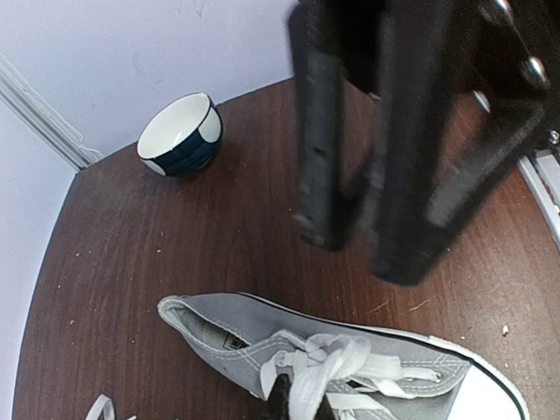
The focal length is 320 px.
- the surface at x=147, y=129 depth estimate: 39.3 cm
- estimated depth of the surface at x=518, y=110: 6.6 cm
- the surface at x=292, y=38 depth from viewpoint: 8.8 cm
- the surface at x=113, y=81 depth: 49.9 cm
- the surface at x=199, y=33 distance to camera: 44.2 cm
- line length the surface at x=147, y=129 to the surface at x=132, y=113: 21.7 cm
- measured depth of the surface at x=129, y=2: 38.6 cm
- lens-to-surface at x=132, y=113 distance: 55.9 cm
